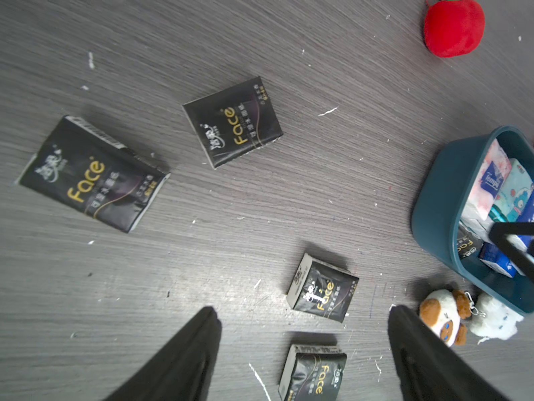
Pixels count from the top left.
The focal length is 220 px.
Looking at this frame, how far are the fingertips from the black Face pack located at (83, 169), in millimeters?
155 millimeters.
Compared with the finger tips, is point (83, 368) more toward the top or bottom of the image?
Bottom.
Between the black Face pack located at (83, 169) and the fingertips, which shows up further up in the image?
The black Face pack located at (83, 169).
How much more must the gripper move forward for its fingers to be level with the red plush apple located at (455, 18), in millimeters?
229 millimeters.
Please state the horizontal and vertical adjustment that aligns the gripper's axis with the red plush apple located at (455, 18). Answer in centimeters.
16.7 centimeters right / 13.6 centimeters up.
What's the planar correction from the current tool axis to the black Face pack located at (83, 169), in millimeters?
134 millimeters left / 38 millimeters up.
